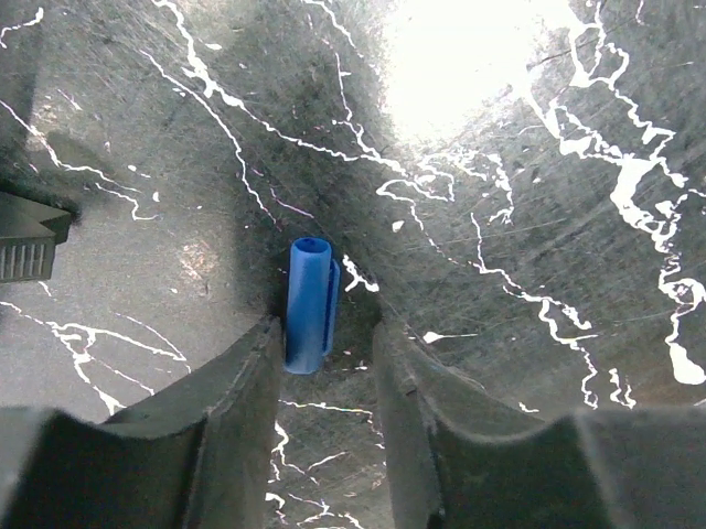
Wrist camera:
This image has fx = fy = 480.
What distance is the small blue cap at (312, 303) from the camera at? The camera is 0.136 metres from the small blue cap at (312, 303).
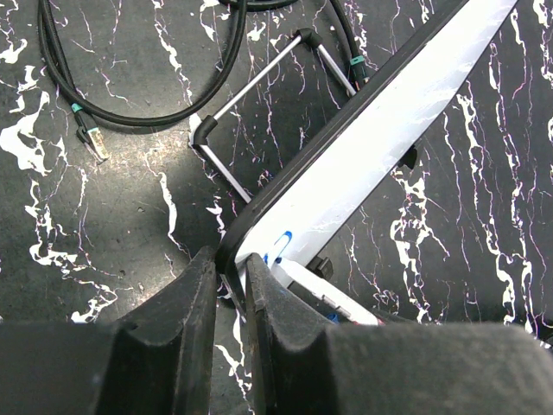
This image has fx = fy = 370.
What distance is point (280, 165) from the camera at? The camera is 0.336 metres from point (280, 165).
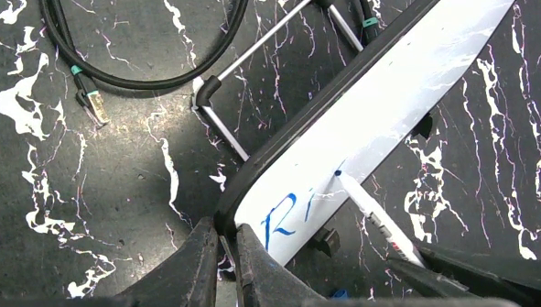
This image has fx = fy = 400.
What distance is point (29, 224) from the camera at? The camera is 0.250 metres from point (29, 224).
